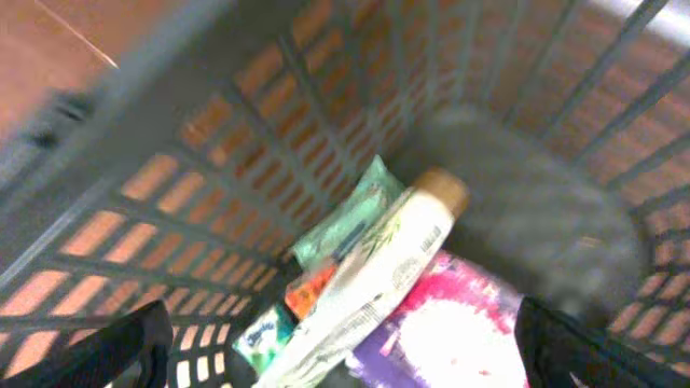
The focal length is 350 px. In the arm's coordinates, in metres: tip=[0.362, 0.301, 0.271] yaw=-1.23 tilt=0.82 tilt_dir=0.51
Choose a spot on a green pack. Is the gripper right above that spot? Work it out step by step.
Green pack: at (345, 220)
Going straight down, the gripper lands at: (388, 320)
Gap right in the image ≈ -0.035 m
Gap up in the image ≈ 0.084 m
Image right, in the arm's axes = (cos(yaw), sin(yaw)) = (cos(-1.23), sin(-1.23)) = (0.334, -0.942)
Image up, in the arm's axes = (-sin(yaw), cos(yaw)) = (0.942, 0.334)
Move = gap right × image right + gap up × image up = -0.035 × (0.334, -0.942) + 0.084 × (0.942, 0.334) = (0.067, 0.061) m
Target = tip + move = (0.362, 0.301) + (0.067, 0.061) = (0.429, 0.362) m
Length of the move = √(0.067² + 0.061²) = 0.091 m
Lined up (within 0.02 m)? 0.091 ≥ 0.02, so no
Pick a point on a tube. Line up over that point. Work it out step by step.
Tube: at (376, 268)
Going straight down, the gripper lands at: (388, 320)
Gap right in the image ≈ -0.005 m
Gap up in the image ≈ 0.036 m
Image right, in the arm's axes = (cos(yaw), sin(yaw)) = (cos(-1.23), sin(-1.23)) = (0.334, -0.942)
Image up, in the arm's axes = (-sin(yaw), cos(yaw)) = (0.942, 0.334)
Move = gap right × image right + gap up × image up = -0.005 × (0.334, -0.942) + 0.036 × (0.942, 0.334) = (0.032, 0.017) m
Target = tip + move = (0.362, 0.301) + (0.032, 0.017) = (0.394, 0.318) m
Length of the move = √(0.032² + 0.017²) = 0.036 m
Lined up already (within 0.02 m)? 0.036 ≥ 0.02, so no
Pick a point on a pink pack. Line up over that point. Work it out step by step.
Pink pack: at (473, 322)
Going straight down, the gripper lands at: (388, 320)
Gap right in the image ≈ 0.064 m
Gap up in the image ≈ -0.002 m
Image right, in the arm's axes = (cos(yaw), sin(yaw)) = (cos(-1.23), sin(-1.23)) = (0.334, -0.942)
Image up, in the arm's axes = (-sin(yaw), cos(yaw)) = (0.942, 0.334)
Move = gap right × image right + gap up × image up = 0.064 × (0.334, -0.942) + (-0.002) × (0.942, 0.334) = (0.019, -0.061) m
Target = tip + move = (0.362, 0.301) + (0.019, -0.061) = (0.381, 0.240) m
Length of the move = √(0.019² + (-0.061)²) = 0.064 m
Lined up already (within 0.02 m)? 0.064 ≥ 0.02, so no
